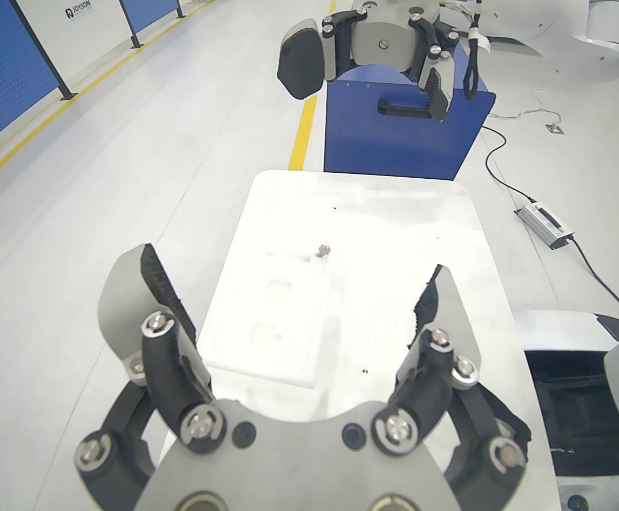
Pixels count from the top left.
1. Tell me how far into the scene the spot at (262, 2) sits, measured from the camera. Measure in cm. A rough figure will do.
About 437 centimeters
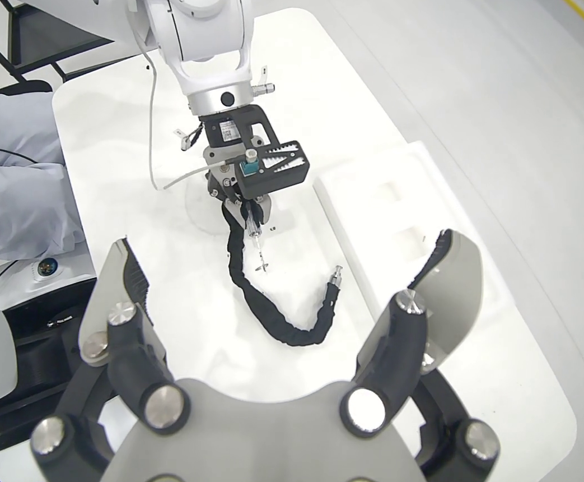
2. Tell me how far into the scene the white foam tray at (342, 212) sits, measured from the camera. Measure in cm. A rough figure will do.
About 44 centimeters
